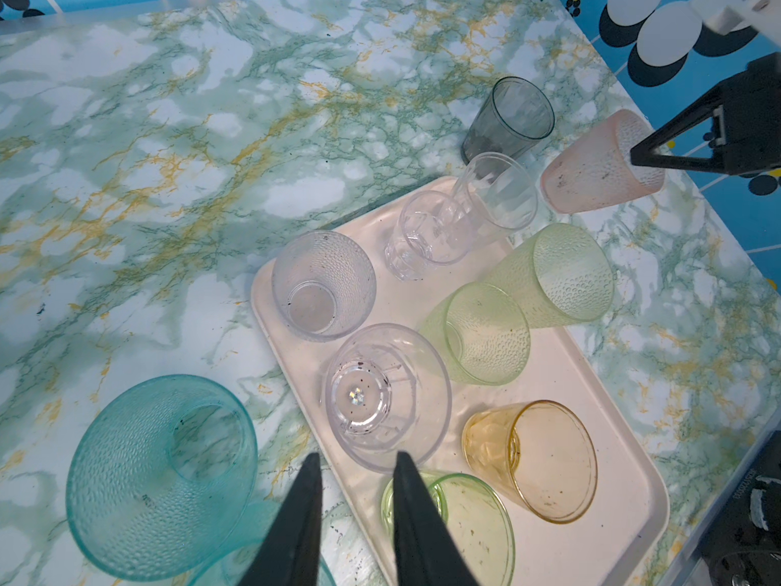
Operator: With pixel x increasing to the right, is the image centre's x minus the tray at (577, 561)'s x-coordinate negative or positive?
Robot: Negative.
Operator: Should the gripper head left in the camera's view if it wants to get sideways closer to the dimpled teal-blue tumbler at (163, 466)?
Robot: Yes.
